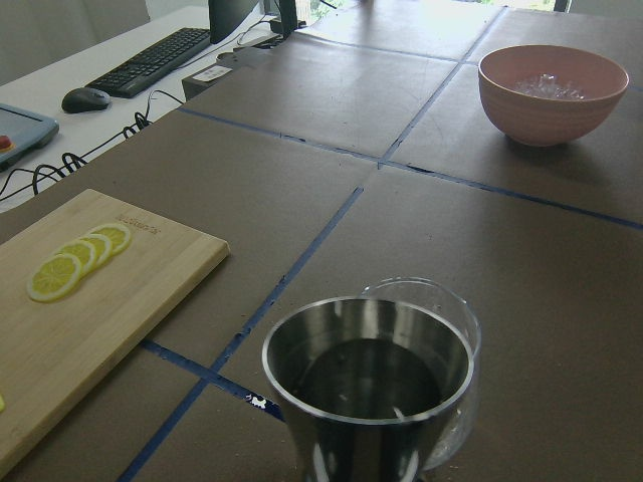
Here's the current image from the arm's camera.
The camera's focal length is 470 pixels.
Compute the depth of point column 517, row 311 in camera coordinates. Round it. I'd say 46 centimeters.
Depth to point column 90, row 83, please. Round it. It's roughly 116 centimeters from the lens.
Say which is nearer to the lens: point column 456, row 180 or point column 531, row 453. Point column 531, row 453, it seems.
